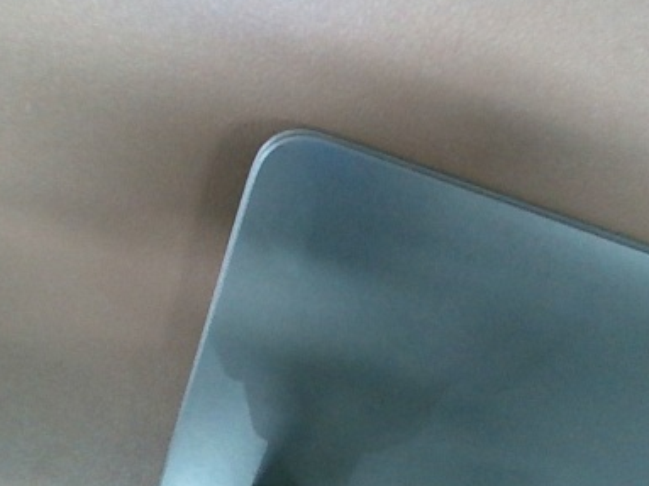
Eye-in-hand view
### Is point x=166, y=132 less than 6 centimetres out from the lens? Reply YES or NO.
NO

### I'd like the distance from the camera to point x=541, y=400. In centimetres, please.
14.6 centimetres

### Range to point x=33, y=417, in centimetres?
15.1 centimetres

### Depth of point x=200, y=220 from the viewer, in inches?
5.3 inches

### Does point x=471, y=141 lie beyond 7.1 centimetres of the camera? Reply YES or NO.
YES

